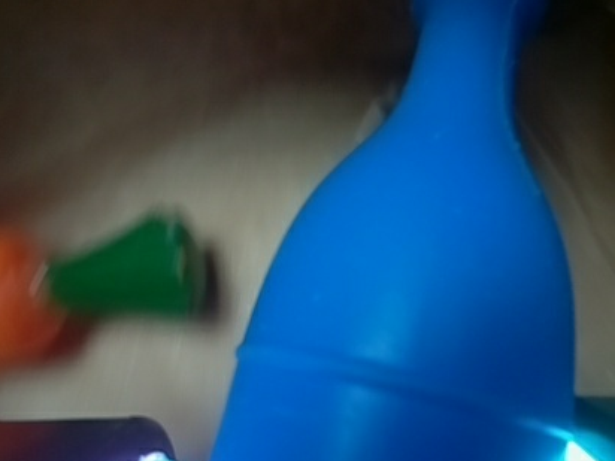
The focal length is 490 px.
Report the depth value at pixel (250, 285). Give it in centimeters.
12.1cm
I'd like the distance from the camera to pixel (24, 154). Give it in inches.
4.8in
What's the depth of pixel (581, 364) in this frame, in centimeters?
10.8cm
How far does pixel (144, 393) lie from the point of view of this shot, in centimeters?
11.7cm
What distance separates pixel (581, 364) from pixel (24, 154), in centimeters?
14.2cm
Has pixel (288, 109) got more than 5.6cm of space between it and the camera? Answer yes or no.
Yes
